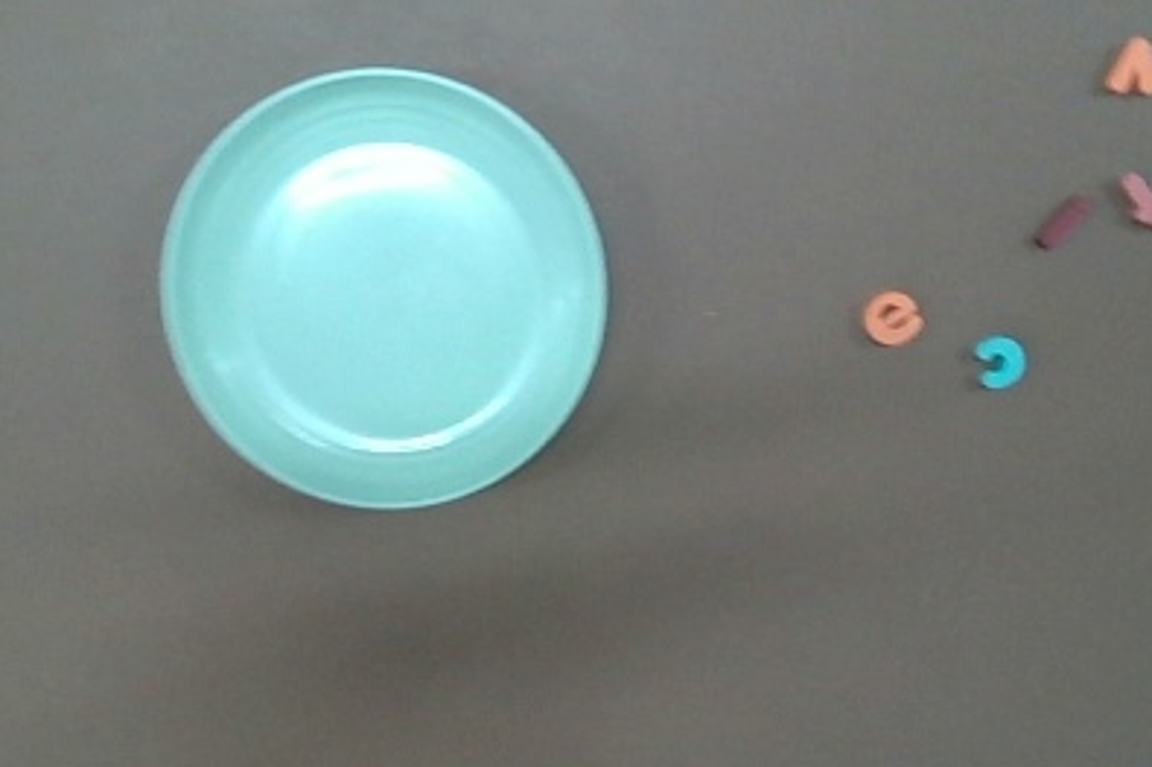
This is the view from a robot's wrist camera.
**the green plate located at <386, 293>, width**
Around 0.200 metres.

